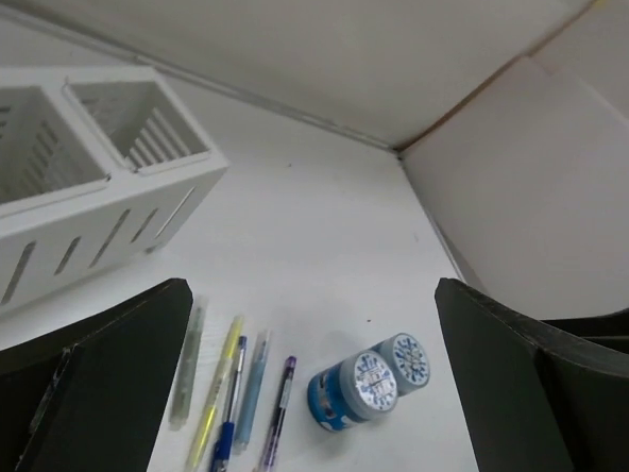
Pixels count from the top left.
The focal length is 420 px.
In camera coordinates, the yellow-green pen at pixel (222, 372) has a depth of 14.9 inches.
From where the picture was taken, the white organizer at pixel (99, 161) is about 10.0 inches away.
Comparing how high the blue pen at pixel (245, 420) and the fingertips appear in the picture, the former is lower.
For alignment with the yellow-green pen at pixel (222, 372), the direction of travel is left.
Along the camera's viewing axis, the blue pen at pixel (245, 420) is 14.5 inches out.
